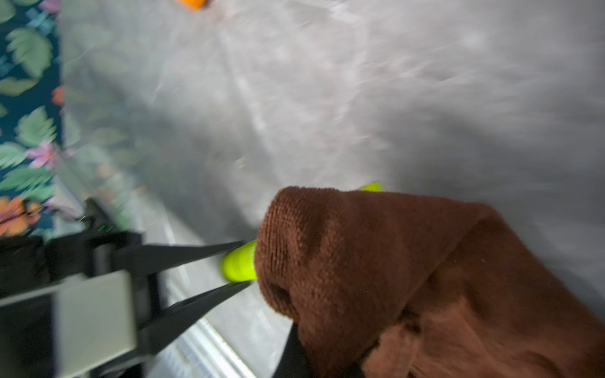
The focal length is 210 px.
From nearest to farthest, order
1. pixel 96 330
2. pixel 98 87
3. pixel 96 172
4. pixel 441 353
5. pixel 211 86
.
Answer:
pixel 96 330 → pixel 441 353 → pixel 211 86 → pixel 98 87 → pixel 96 172

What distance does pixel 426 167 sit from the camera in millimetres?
127

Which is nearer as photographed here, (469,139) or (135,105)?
(469,139)

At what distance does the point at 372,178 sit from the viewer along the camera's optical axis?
143mm

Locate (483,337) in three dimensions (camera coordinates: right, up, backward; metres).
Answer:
(0.089, -0.074, -0.109)

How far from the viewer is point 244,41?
0.181 metres

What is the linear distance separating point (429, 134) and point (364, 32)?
0.238ft

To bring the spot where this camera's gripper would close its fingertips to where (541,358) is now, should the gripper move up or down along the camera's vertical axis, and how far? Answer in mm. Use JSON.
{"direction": "down", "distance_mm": 30}

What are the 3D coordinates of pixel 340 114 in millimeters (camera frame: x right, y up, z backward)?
(21, 46, -148)

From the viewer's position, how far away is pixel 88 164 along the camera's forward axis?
39.6 centimetres

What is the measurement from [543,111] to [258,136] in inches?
7.04

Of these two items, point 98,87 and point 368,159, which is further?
point 98,87

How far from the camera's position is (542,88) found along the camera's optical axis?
10.0cm

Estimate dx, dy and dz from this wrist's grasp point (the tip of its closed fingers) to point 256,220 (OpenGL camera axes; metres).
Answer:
(-0.051, 0.019, -0.105)

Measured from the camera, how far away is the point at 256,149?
0.622 feet

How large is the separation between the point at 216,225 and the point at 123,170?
220 mm

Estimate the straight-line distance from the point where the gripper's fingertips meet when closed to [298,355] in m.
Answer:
0.030

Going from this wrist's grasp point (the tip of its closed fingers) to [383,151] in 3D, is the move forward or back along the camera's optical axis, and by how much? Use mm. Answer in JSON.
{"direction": "forward", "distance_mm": 42}

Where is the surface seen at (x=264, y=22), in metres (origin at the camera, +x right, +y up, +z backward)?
(-0.036, 0.121, -0.169)

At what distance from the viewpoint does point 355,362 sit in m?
0.063

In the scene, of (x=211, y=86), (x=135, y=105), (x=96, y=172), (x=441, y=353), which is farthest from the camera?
(x=96, y=172)

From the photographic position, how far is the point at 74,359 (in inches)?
3.41

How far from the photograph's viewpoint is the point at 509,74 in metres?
0.104

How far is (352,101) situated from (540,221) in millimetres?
118

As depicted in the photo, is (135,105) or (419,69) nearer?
(419,69)

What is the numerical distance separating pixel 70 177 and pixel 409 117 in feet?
2.146

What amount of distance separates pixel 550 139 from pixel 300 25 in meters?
0.160
